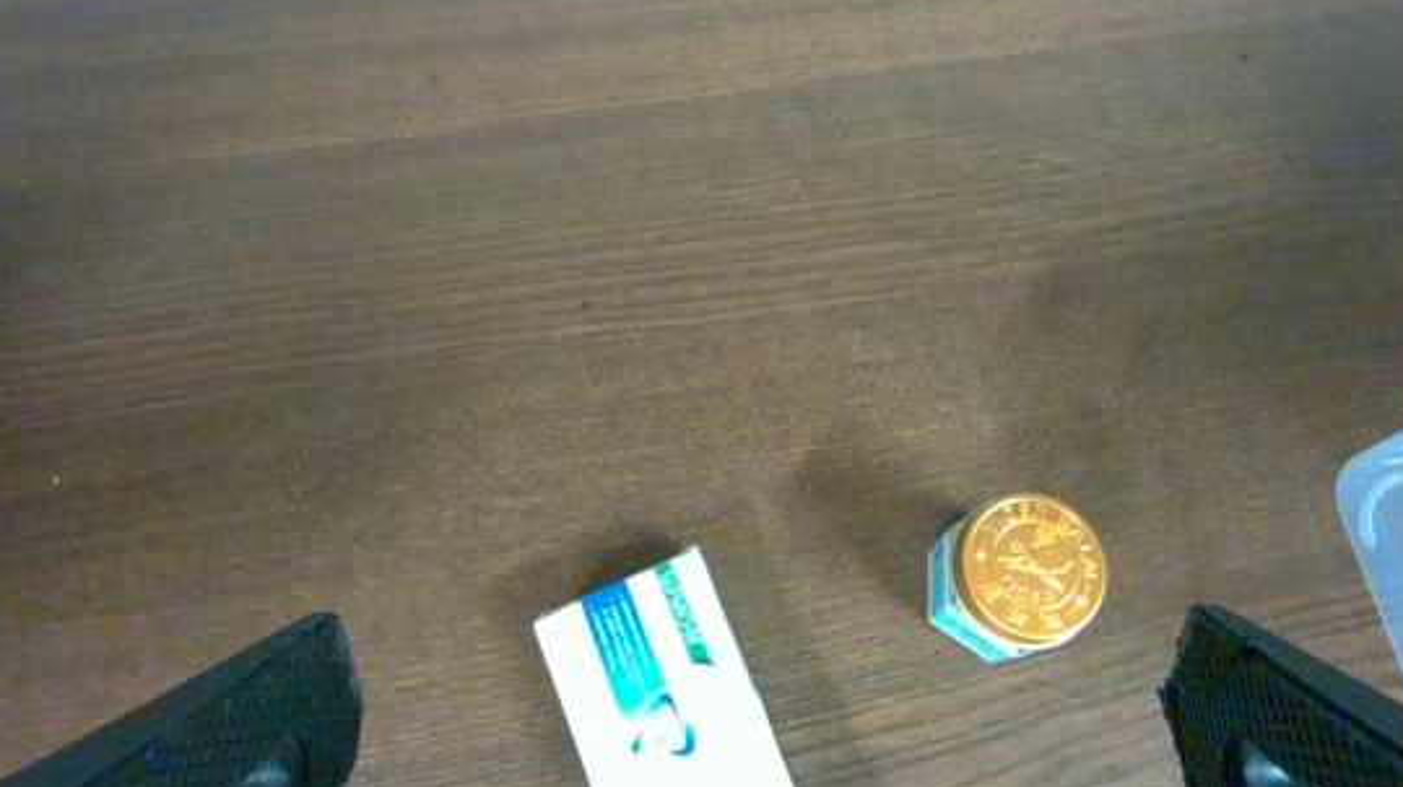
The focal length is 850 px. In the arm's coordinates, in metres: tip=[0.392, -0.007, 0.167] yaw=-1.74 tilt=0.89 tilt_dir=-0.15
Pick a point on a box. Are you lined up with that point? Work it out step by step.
Box: pixel (669, 720)
Spot straight below the gripper: (775, 716)
Error right in the image ≈ -0.029 m
Error up in the image ≈ -0.003 m
Image right, in the arm's axes = (cos(yaw), sin(yaw)) = (cos(-1.74), sin(-1.74)) = (-0.168, -0.986)
Image up, in the arm's axes = (-sin(yaw), cos(yaw)) = (0.986, -0.168)
Move = error right × image right + error up × image up = -0.029 × (-0.168, -0.986) + (-0.003) × (0.986, -0.168) = (0.002, 0.029) m
New position = tip + move = (0.392, -0.007) + (0.002, 0.029) = (0.394, 0.022) m
Distance to move = √(0.002² + 0.029²) = 0.029 m
Lined up (within 0.02 m)? 0.029 ≥ 0.02, so no
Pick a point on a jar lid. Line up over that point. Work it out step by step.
Jar lid: pixel (1032, 577)
Spot straight below the gripper: (775, 716)
Error right in the image ≈ 0.067 m
Error up in the image ≈ 0.033 m
Image right, in the arm's axes = (cos(yaw), sin(yaw)) = (cos(-1.74), sin(-1.74)) = (-0.168, -0.986)
Image up, in the arm's axes = (-sin(yaw), cos(yaw)) = (0.986, -0.168)
Move = error right × image right + error up × image up = 0.067 × (-0.168, -0.986) + 0.033 × (0.986, -0.168) = (0.021, -0.072) m
New position = tip + move = (0.392, -0.007) + (0.021, -0.072) = (0.413, -0.079) m
Distance to move = √(0.021² + (-0.072)²) = 0.075 m
Lined up before moving (within 0.02 m)? 0.075 ≥ 0.02, so no
